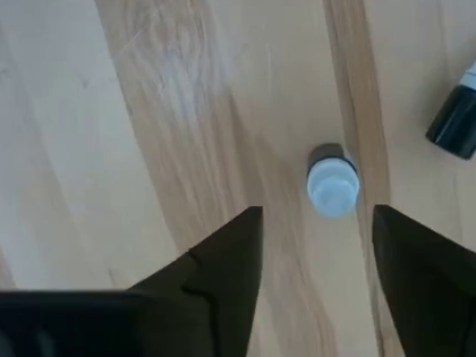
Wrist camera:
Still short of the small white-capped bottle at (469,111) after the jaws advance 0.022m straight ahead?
yes
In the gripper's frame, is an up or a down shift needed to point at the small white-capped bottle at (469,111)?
up
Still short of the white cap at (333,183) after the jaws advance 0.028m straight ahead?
no
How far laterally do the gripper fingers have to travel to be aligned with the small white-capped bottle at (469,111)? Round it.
right: 6cm
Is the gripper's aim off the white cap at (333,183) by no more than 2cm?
yes
